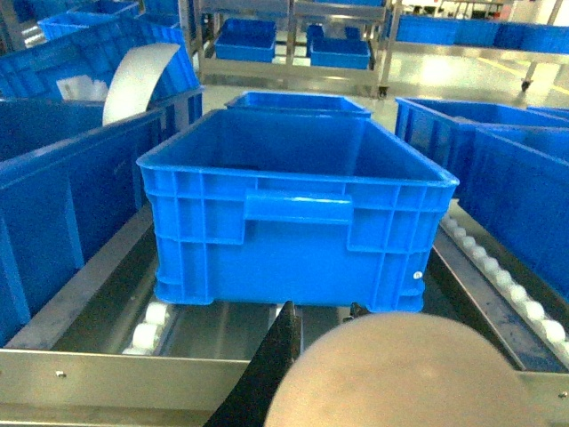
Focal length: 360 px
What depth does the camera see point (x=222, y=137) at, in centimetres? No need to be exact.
Depth: 72 centimetres.
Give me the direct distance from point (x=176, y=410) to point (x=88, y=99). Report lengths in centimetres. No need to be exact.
Around 65 centimetres.
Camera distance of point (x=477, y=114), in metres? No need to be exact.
The depth is 1.07 metres.
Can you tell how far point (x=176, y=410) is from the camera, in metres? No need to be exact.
That's 0.33 metres.
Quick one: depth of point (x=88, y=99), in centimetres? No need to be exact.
Looks like 72 centimetres.
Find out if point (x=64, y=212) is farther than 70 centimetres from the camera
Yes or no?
no
